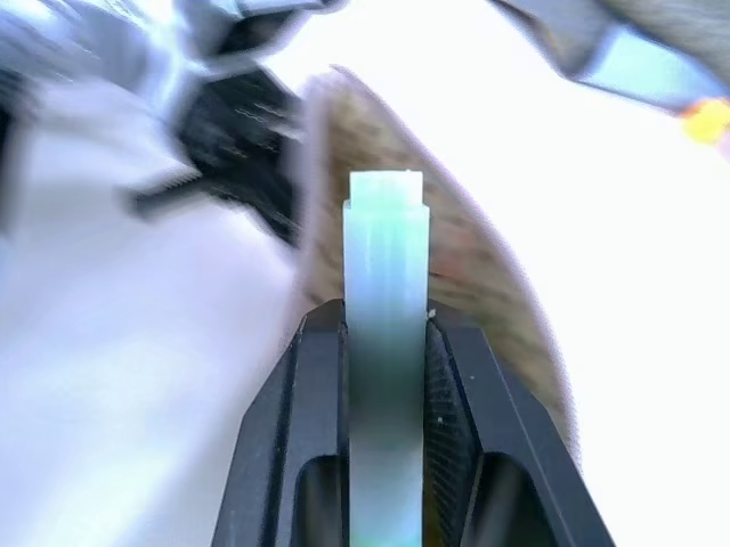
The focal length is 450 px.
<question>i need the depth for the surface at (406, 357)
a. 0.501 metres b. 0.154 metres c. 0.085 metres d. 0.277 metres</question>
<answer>c</answer>
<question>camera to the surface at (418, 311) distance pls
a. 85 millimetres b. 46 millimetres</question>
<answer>a</answer>
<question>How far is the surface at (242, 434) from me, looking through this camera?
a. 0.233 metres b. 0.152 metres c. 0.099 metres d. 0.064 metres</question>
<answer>d</answer>
